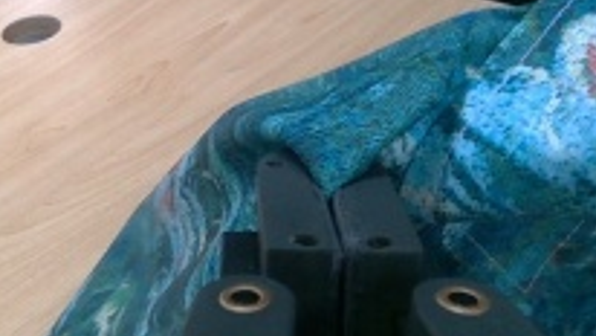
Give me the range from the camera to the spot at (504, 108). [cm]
12.8 cm
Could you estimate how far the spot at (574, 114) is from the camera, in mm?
121 mm
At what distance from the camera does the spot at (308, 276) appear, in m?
0.088 m
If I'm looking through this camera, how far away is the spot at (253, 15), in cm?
52.5 cm
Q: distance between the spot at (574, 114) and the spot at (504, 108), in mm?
13 mm
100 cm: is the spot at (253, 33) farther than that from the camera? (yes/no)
no
